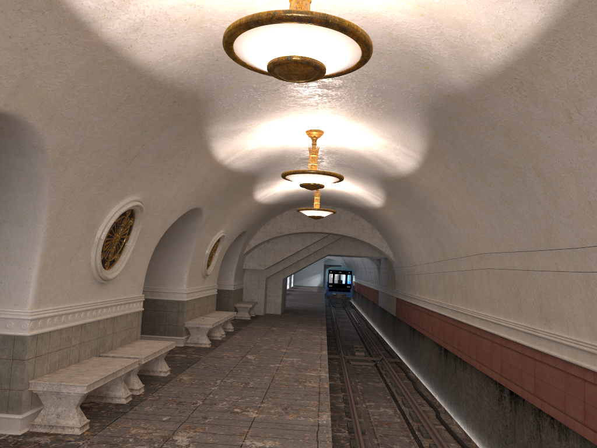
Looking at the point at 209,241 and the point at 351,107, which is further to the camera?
the point at 209,241

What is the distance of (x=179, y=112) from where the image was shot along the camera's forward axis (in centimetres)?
600

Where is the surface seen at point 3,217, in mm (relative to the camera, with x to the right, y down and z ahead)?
(-2974, -62, 5206)

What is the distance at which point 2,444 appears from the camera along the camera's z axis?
4867 mm

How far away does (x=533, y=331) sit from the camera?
632cm

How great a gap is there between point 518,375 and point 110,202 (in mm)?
5697

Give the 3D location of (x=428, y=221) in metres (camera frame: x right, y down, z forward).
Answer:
(2.63, -0.04, 10.42)

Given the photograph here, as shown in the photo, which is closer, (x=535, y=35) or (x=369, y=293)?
(x=535, y=35)

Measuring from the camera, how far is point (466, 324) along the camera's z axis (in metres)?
9.36

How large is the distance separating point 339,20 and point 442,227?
23.5ft

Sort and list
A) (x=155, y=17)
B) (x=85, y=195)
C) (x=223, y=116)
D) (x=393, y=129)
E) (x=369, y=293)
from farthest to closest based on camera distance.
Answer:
(x=369, y=293) > (x=393, y=129) > (x=223, y=116) > (x=85, y=195) > (x=155, y=17)

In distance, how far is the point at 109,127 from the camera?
5.21 m

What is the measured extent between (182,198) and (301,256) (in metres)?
11.0

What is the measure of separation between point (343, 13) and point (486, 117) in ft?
6.05

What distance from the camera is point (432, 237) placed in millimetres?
10794

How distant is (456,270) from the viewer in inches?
386

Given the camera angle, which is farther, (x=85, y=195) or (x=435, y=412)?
(x=435, y=412)

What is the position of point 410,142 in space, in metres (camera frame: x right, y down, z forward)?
(1.61, -1.16, 7.39)

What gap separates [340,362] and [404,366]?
1978 millimetres

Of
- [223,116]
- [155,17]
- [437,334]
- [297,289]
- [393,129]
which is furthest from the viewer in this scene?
[297,289]

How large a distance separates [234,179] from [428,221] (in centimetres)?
397

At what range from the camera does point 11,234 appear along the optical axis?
17.2 feet

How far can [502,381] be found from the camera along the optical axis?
24.2 feet
